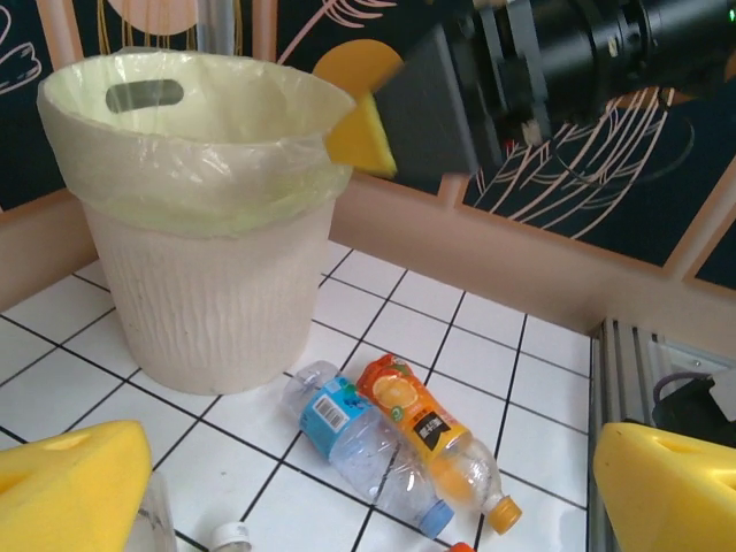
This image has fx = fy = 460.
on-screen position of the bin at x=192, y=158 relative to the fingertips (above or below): Above
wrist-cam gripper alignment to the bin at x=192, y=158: Left by 4.8 inches, up by 0.3 inches
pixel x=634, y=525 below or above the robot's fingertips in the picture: Below
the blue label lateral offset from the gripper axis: Left by 1.2 inches
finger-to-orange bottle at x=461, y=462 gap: 14.7 inches
